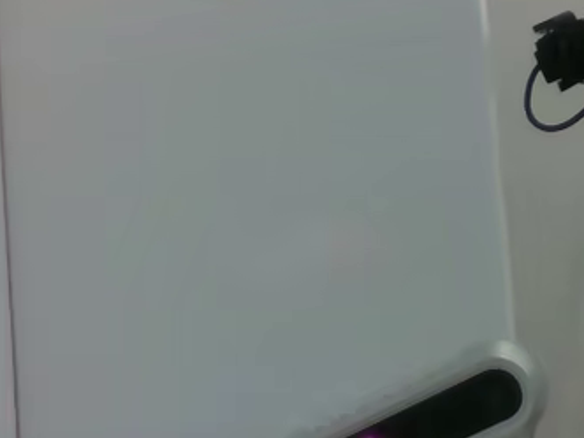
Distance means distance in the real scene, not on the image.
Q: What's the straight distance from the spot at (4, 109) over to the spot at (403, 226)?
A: ~32.9 cm
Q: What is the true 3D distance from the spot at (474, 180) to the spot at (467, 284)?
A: ~7.9 cm
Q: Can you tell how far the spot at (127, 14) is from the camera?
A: ~86.1 cm
